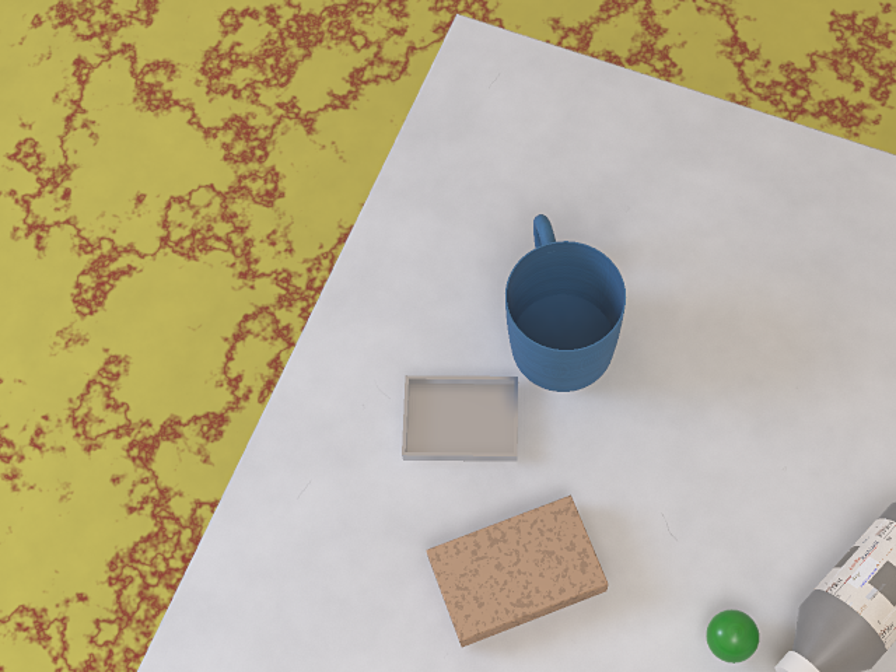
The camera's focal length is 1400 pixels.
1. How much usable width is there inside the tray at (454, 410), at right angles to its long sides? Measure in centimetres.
5.3 centimetres.
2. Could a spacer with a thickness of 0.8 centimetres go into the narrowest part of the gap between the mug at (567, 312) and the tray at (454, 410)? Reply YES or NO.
NO.
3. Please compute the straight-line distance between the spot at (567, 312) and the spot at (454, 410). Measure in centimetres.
10.7 centimetres.
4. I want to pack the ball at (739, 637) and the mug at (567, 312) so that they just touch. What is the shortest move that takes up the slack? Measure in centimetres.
17.7 centimetres.
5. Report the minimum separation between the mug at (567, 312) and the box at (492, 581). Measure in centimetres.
7.8 centimetres.
